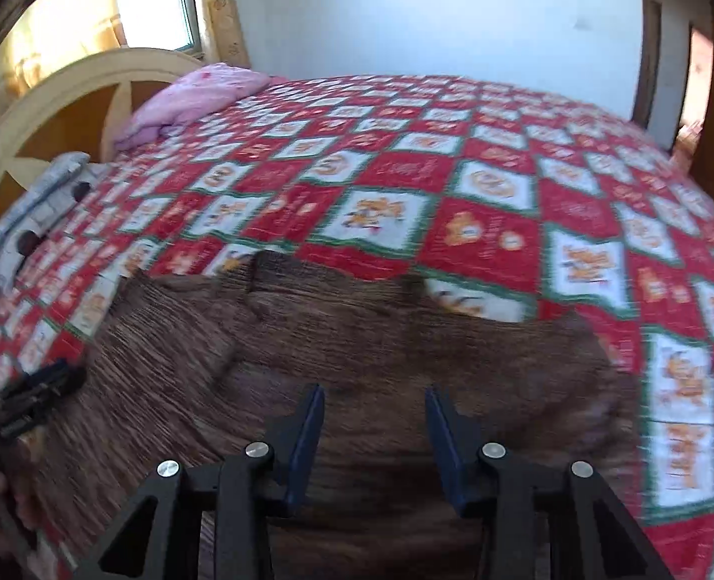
The scene depth at the brown garment seen at (369,347) is 17 cm.
Between the surface at (593,197) and the surface at (520,310), the lens is nearest to the surface at (520,310).
The additional distance from the camera to the surface at (489,103), beyond the surface at (625,349), is 43 cm.
Between the surface at (145,395) and the brown garment seen at (369,347), the distance is 15 cm.
In the real scene, the surface at (489,103) and the surface at (520,310) are separated by 63 cm, point to point.
